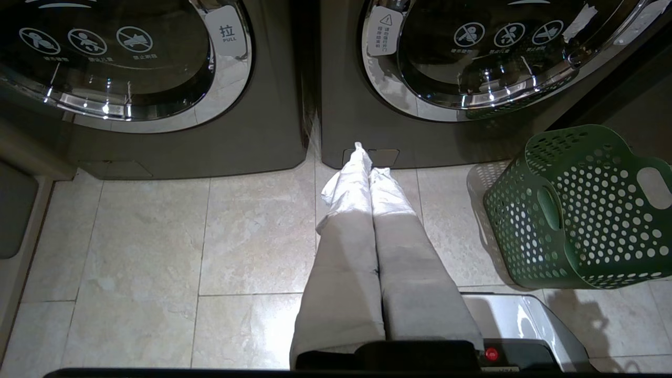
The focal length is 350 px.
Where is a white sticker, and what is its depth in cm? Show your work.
Location: (386, 19)
Edge pixels: (368, 29), (398, 35)
Apparent span = √((398 − 368)² + (35 − 29)²) = 31 px
Real span ≈ 5.4 cm
Distance = focal length × real span ÷ apparent span = 350 × 5.4 ÷ 31 = 61.0 cm
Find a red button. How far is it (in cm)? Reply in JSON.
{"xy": [491, 352], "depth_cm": 71.4}
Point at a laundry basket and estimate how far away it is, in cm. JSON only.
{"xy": [581, 230], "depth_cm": 99.9}
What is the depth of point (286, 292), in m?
1.000
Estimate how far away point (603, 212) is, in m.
0.925
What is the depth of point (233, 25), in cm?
57.3
